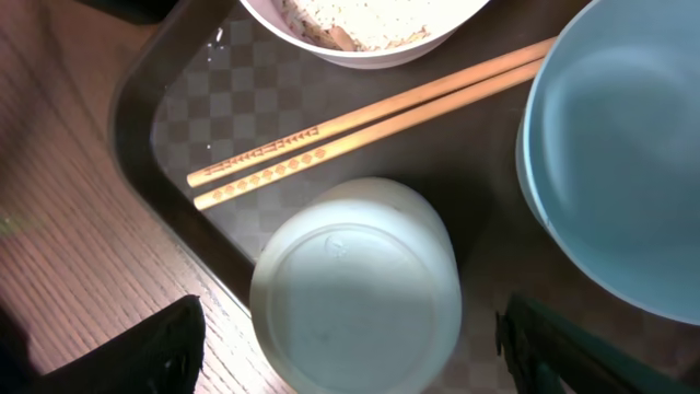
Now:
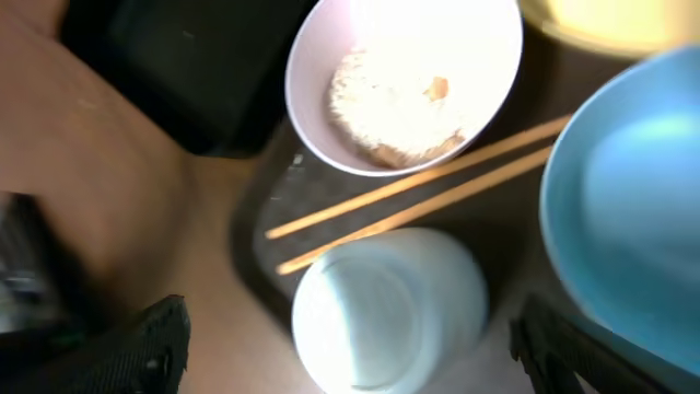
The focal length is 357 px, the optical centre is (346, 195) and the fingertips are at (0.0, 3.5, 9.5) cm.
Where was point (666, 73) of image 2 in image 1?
out of view
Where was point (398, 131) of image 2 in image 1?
[358, 13]
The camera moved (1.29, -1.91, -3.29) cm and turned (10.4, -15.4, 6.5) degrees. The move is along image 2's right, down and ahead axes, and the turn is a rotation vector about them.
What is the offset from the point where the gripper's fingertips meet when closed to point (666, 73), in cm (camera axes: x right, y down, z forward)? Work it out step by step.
Same point in image 1: out of view, so can't triangulate
Depth by eye ~ 13.2 cm
Right of the camera ~ 12.0 cm
Down from the camera ~ -4.6 cm
From the fingertips = (right, down, depth) - fingertips = (12.0, -4.6, 13.2) - (0.0, 3.5, 9.5) = (12.0, -8.1, 3.7) cm
Would closing now pinch that exact spot? no
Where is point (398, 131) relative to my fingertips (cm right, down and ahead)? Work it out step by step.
Same point in image 1: (358, 13)
Lens distortion: small
With the camera's turn undone = (358, 13) rotated by (-10.4, 15.4, -6.5) degrees = (436, 78)
Parallax in y = 78 - 131 = -53 px
Pixels from centre = 78 - 195 = -117 px
Depth = (focal length * move down - pixels from centre * move ahead) / parallax = (357 * (-1.91) - (-117) * (-3.29)) / (-53) = (-681.87 - 384.93) / (-53) = -1066.8 / (-53) = 20.1 cm
Right of the camera = (x - centre x) * depth / focal length = (398 - 346) * 20.1 / 357 = 2.9 cm
Down from the camera = (y - centre y) * depth / focal length = (131 - 195) * 20.1 / 357 = -3.6 cm
From the fingertips = (right, down, depth) - fingertips = (2.9, -3.6, 20.1) - (0.0, 3.5, 9.5) = (2.9, -7.1, 10.6) cm
Would closing now pinch that exact spot? no
